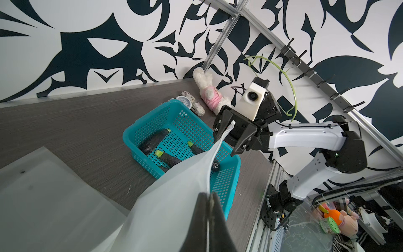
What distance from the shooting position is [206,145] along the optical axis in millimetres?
567

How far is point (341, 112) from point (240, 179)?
21.38 inches

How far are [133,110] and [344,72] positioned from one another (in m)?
0.882

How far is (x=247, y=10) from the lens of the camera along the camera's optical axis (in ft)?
2.341

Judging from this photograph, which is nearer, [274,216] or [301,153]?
[274,216]

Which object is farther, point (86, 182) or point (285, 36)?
point (285, 36)

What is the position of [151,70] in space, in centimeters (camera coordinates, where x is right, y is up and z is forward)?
(-25.1, 22.0, 66.0)

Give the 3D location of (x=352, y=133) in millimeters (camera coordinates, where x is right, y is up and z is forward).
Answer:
(388, -31, 372)

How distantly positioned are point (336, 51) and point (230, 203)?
714 mm

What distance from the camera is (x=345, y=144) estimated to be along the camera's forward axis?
1.213 feet

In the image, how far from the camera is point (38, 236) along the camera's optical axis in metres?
0.265

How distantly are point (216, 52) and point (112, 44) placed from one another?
588 millimetres

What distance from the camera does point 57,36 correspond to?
0.354m

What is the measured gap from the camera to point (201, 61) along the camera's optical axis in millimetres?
909

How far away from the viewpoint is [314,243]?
64.0 cm

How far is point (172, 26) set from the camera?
565 millimetres

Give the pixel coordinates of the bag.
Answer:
(174, 196)

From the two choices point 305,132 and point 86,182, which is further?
point 305,132
